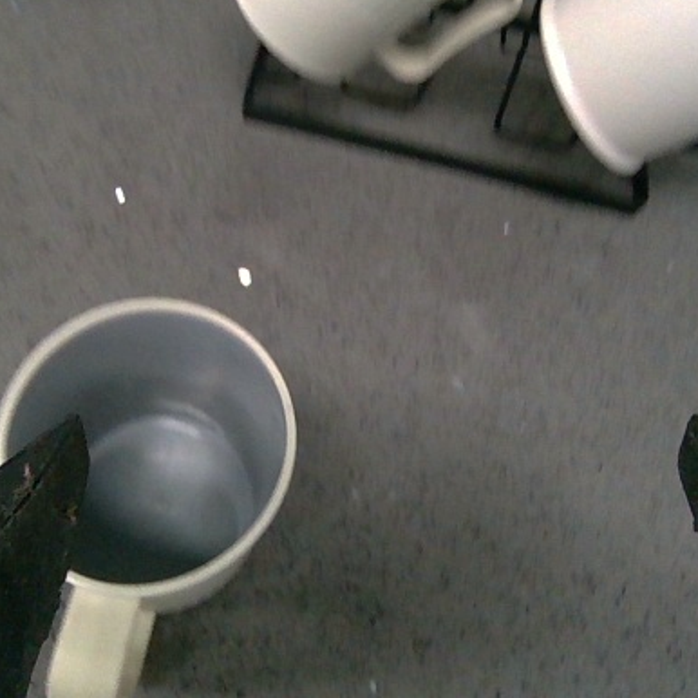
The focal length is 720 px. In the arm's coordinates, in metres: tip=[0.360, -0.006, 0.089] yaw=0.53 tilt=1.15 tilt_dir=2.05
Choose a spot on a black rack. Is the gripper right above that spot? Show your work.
Black rack: at (530, 147)
Going straight down, the gripper lands at: (264, 646)
Offset right in the image ≈ 0.136 m
Offset up in the image ≈ 0.253 m
Image right, in the arm's axes = (cos(yaw), sin(yaw)) = (cos(0.53), sin(0.53)) = (0.863, 0.506)
Image up, in the arm's axes = (-sin(yaw), cos(yaw)) = (-0.506, 0.863)
Move = offset right * image right + offset up * image up = 0.136 * (0.863, 0.506) + 0.253 * (-0.506, 0.863) = (-0.011, 0.287) m
Goal = tip + move = (0.360, -0.006) + (-0.011, 0.287) = (0.349, 0.281) m
Distance to move = sqrt((-0.011)^2 + 0.287^2) = 0.287 m
Lined up (within 0.02 m)? 0.287 >= 0.02, so no
